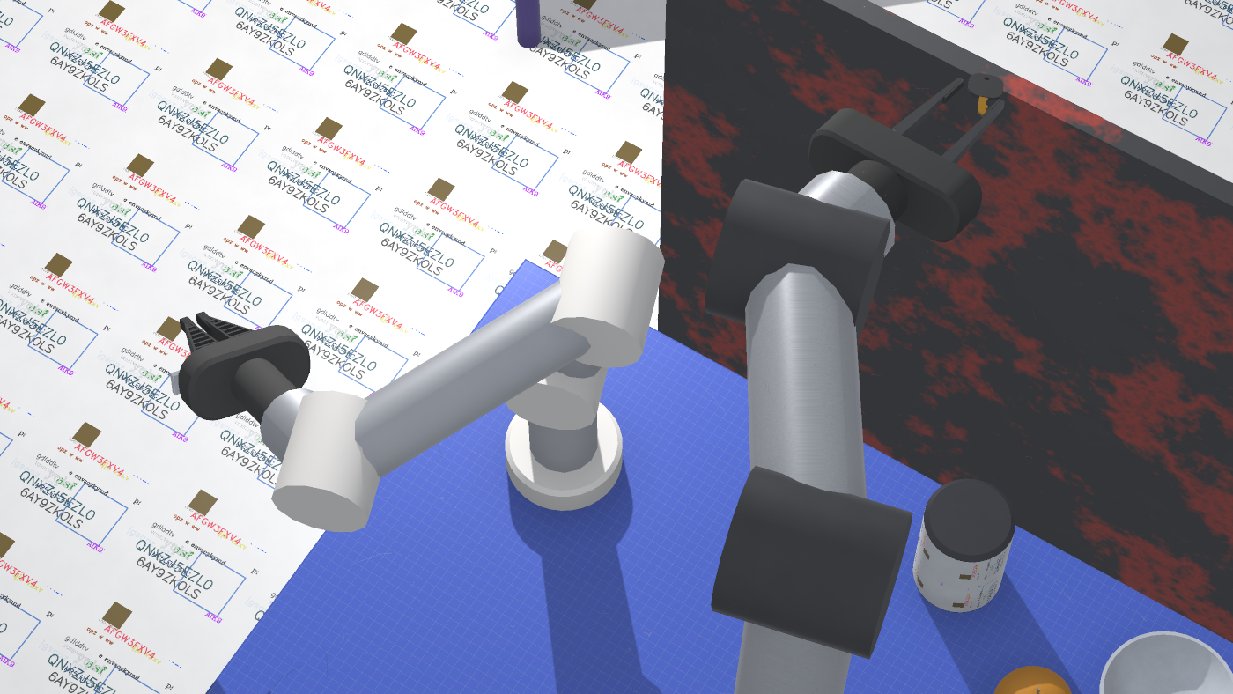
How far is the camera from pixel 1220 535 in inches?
114.71

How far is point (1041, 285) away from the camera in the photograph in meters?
2.735

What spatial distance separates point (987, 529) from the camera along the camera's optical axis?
2.426 metres

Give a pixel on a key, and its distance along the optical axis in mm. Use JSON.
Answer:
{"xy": [985, 89], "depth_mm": 2332}

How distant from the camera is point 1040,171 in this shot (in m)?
2.588

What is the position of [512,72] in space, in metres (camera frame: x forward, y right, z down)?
(3.549, -0.123, -0.322)

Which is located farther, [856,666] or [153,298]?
[153,298]

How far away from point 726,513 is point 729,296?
44.0 centimetres

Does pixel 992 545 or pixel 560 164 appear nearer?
pixel 992 545

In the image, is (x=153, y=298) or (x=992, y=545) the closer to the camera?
(x=992, y=545)

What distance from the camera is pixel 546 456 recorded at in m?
2.516

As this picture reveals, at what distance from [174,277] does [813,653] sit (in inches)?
60.85

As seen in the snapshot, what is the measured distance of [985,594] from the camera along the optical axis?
248.5cm

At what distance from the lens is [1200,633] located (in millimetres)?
2502

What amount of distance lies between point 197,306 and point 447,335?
28.5cm

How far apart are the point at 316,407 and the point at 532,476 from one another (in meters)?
0.297

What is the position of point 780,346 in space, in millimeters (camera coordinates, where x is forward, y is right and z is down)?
(2087, 114, 0)

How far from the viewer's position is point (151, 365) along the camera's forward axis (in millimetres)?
3363
